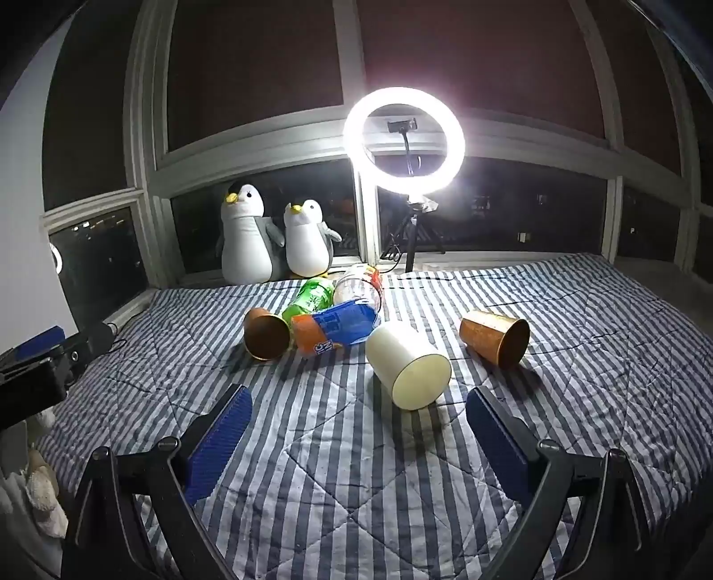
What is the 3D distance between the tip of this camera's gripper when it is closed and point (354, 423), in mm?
180

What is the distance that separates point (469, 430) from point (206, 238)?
925mm

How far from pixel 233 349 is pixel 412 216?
1.678 feet

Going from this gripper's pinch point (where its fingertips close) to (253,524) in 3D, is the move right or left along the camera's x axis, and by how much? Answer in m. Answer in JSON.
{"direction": "left", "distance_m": 0.094}

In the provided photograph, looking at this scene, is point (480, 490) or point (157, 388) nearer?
point (480, 490)

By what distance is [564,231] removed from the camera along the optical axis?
2.331 ft

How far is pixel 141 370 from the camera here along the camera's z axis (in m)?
0.380

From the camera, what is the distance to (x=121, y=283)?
655 mm

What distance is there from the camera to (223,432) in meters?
0.085

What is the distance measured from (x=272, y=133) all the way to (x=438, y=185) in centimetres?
45.2

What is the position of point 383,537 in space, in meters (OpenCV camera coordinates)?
(0.021, 0.186, 0.166)

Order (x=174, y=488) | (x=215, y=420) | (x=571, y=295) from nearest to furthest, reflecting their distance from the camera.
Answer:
(x=174, y=488)
(x=215, y=420)
(x=571, y=295)

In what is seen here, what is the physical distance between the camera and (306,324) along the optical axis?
37.5cm

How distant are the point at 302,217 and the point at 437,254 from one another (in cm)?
39.5

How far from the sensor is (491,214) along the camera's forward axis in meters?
0.720

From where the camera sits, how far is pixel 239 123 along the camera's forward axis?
607 mm

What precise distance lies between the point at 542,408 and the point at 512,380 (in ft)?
0.200

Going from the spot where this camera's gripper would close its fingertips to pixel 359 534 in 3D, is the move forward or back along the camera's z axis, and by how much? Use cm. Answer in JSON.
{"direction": "forward", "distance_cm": 4.1}

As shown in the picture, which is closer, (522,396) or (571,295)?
(522,396)

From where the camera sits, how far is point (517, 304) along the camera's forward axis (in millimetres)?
480

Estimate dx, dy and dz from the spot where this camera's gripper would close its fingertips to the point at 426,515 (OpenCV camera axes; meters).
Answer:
(0.057, 0.139, 0.050)

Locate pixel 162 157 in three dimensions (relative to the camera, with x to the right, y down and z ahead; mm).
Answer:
(-637, -492, 627)

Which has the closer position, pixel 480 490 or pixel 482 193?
pixel 480 490

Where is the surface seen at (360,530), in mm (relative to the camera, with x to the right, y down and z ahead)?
(2, 184, 173)

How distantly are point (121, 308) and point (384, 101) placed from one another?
930 millimetres

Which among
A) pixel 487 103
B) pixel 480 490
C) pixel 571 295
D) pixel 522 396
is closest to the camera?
pixel 480 490

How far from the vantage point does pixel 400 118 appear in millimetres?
548
